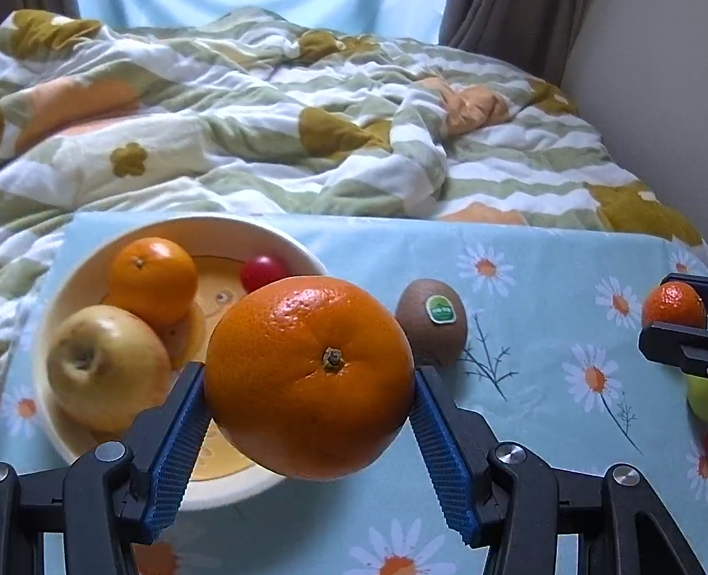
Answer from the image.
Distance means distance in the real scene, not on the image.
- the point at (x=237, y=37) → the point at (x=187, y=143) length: 53.0 cm
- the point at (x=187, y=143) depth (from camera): 62.2 cm
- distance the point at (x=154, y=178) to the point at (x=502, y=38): 124.7 cm
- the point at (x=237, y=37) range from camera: 93.5 cm
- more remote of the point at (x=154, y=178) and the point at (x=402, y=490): The point at (x=154, y=178)
